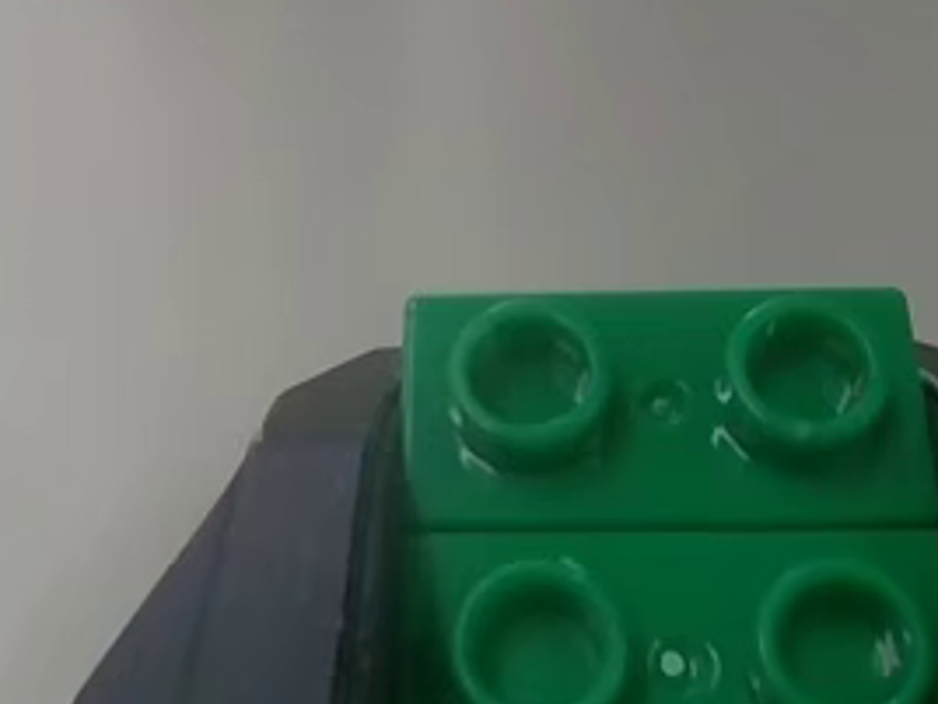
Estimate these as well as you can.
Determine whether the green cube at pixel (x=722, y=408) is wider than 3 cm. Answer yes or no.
No.
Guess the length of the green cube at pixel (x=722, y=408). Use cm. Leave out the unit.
3.1
